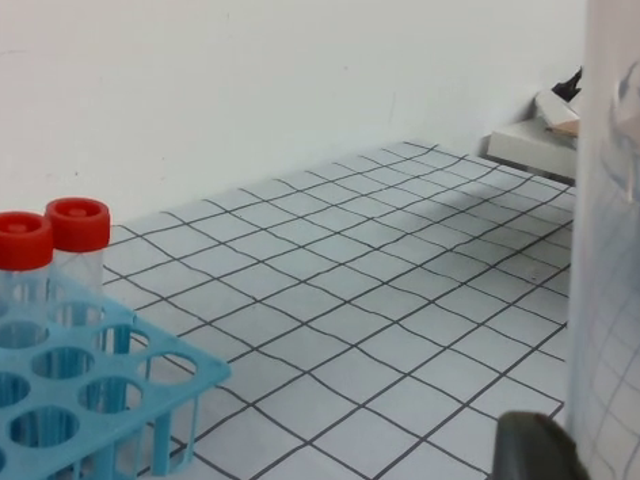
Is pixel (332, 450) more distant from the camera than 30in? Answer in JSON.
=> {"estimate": false}
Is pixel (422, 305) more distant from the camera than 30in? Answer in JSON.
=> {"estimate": false}
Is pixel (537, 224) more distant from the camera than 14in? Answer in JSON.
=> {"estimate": true}
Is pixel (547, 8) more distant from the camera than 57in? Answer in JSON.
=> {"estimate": false}
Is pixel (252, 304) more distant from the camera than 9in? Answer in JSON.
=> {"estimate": true}
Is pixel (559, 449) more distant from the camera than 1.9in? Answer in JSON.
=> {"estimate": true}
